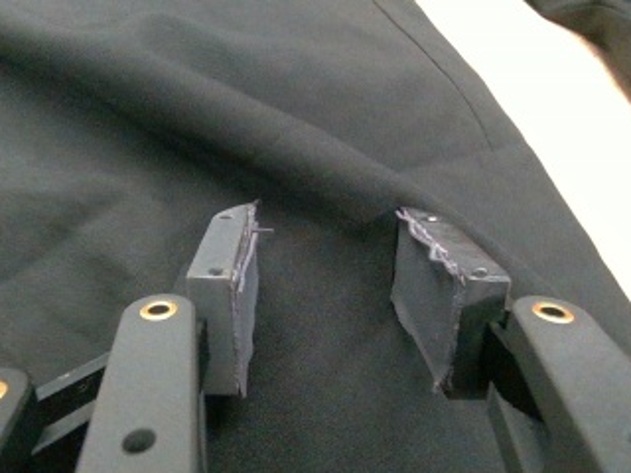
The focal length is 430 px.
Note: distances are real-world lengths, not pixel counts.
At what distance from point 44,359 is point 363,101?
0.429ft

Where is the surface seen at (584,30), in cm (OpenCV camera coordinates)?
(13.9, -10.7, 23.2)

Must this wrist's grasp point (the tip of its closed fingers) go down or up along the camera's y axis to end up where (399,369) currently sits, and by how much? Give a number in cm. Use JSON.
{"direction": "down", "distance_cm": 3.0}

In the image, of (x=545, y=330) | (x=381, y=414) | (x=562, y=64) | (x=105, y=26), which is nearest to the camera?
(x=545, y=330)

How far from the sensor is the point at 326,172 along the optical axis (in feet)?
0.402

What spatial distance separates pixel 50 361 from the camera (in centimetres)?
9.0

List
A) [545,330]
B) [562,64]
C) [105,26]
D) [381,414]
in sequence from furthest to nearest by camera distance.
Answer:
[562,64]
[105,26]
[381,414]
[545,330]

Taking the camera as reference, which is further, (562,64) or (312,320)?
(562,64)

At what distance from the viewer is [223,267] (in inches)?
2.98

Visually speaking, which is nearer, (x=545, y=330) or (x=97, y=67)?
(x=545, y=330)

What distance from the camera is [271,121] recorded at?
0.416 feet

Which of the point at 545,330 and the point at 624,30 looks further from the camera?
the point at 624,30

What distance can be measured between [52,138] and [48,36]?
0.108ft

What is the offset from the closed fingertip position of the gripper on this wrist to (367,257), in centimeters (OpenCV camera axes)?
(1.3, 0.4, 1.3)

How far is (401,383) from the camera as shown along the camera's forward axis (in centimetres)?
10.3

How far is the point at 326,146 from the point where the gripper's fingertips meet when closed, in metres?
0.031

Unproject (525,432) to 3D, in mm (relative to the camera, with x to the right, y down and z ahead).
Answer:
(31, 29, 65)

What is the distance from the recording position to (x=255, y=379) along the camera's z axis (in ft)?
0.320

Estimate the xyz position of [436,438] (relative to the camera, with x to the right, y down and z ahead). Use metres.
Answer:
(0.028, 0.046, 0.100)

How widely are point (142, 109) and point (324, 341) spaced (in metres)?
0.087

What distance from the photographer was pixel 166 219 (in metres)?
0.117

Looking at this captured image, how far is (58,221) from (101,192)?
1.5 cm

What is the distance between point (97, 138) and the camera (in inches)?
5.00

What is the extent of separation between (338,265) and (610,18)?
0.214 meters

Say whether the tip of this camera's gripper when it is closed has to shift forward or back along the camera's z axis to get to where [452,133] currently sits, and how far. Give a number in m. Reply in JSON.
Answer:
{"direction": "forward", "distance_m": 0.054}

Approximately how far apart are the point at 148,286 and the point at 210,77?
2.98 inches

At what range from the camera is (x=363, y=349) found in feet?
0.347
